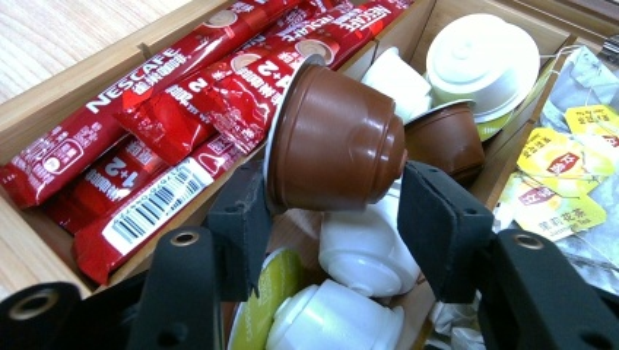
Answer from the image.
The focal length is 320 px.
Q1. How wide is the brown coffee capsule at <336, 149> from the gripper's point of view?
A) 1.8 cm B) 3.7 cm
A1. B

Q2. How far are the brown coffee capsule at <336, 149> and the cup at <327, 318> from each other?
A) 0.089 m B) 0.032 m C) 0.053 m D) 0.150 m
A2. C

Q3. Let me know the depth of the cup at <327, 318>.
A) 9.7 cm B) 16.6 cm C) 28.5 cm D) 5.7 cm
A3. A

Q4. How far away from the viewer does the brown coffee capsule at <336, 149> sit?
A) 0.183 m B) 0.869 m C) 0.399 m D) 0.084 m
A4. D

